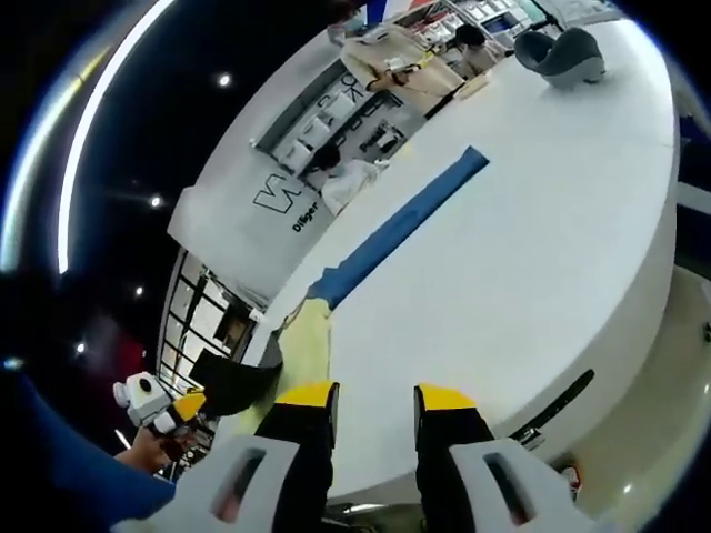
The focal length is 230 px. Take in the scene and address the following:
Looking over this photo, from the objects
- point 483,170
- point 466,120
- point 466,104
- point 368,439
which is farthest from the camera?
point 466,104

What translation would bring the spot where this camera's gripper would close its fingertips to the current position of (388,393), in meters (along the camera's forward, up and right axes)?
(0.020, -0.024, 0.001)

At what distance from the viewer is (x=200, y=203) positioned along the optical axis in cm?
241.1

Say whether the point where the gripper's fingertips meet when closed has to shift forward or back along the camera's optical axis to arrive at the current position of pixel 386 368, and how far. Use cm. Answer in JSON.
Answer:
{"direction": "forward", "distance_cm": 4.0}

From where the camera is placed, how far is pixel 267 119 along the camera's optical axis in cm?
219.9

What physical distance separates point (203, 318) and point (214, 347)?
695 millimetres

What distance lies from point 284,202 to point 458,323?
2.95 m

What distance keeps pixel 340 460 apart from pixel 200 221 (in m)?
3.36

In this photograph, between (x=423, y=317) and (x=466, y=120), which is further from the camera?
(x=466, y=120)

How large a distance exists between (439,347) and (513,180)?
160 millimetres

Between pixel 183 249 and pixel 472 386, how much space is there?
4.50 m

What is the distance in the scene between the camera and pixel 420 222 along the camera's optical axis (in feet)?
0.94

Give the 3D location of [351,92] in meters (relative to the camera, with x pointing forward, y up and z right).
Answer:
(2.211, 2.278, -0.222)

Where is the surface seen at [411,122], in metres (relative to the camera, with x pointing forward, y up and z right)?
(2.115, 1.690, 0.453)

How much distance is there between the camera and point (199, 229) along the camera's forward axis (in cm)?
250.0

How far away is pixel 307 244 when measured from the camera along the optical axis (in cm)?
293.9

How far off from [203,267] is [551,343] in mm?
4444

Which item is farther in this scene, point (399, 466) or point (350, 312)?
point (350, 312)

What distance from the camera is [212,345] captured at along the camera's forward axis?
395.1 cm

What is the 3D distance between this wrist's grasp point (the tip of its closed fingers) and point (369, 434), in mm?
51

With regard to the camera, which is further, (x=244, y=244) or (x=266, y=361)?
(x=244, y=244)

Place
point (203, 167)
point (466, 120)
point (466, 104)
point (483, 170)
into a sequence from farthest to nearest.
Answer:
point (203, 167) > point (466, 104) > point (466, 120) > point (483, 170)

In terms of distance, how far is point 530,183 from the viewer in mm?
148

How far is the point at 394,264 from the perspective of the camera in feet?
0.89

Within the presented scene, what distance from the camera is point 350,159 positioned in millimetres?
2537

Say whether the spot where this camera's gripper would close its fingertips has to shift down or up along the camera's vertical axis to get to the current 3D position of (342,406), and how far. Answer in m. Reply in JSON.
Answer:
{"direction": "down", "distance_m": 0.053}

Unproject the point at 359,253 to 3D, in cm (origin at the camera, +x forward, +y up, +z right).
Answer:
(40.2, 4.2, -1.8)
